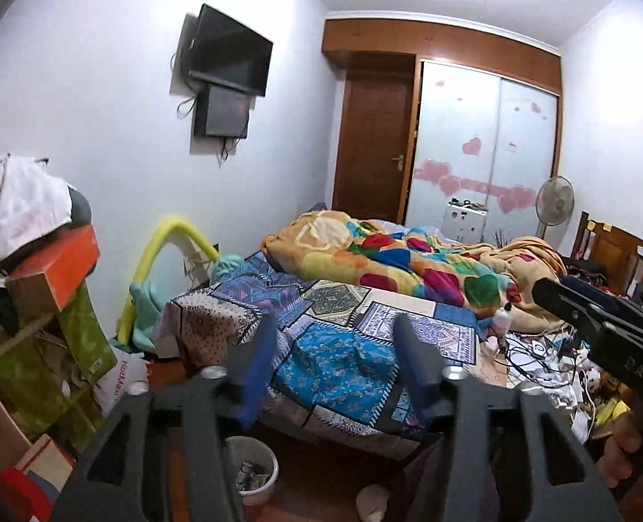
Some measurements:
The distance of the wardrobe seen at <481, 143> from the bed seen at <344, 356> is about 2434 mm.
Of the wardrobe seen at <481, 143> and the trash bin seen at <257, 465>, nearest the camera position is the trash bin.
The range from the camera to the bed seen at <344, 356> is 609 mm.
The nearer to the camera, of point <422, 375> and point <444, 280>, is point <422, 375>.
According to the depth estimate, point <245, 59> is 1264 mm from the camera.
